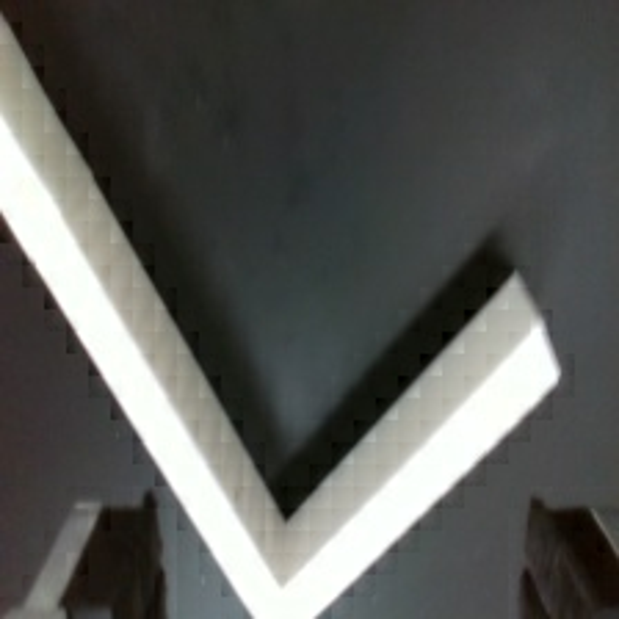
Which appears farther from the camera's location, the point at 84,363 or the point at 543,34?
the point at 84,363

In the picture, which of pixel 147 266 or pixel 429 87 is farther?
pixel 147 266

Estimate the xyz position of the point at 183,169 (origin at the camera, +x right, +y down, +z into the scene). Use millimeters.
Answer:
(-63, -37, 212)

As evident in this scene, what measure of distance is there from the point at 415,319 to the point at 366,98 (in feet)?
0.23

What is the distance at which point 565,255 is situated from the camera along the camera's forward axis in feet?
0.73

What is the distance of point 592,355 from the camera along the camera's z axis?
23.6cm

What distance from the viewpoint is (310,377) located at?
24.1 centimetres

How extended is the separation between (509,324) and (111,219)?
19.4 centimetres

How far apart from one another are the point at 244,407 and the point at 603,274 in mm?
193

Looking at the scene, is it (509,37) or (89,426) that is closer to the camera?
(509,37)

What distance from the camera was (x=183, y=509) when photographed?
0.875ft

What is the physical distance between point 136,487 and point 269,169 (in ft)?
0.46

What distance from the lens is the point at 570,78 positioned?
0.20 metres

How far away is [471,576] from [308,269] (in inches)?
6.12

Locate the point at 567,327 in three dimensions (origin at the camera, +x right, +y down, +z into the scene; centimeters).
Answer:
(13.4, 0.7, 23.2)

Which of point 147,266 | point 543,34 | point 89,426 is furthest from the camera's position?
point 89,426

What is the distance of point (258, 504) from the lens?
0.25 metres

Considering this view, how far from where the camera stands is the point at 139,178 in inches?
8.41

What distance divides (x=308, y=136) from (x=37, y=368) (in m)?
0.17

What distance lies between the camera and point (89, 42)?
7.81 inches

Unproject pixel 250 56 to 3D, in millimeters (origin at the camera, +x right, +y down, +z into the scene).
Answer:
(-29, -64, 199)

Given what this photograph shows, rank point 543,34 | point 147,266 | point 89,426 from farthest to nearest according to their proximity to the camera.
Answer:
point 89,426 > point 147,266 > point 543,34

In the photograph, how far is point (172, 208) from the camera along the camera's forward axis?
217 millimetres
